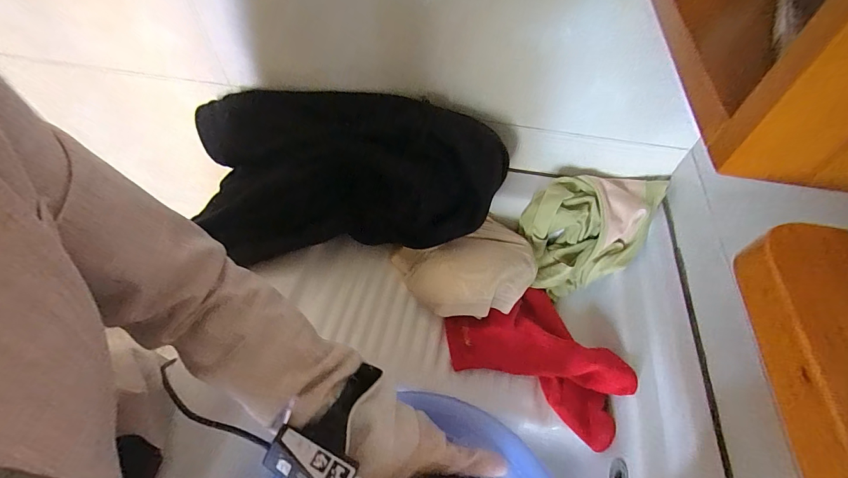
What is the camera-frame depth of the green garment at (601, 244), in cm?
48.6
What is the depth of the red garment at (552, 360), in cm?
41.4
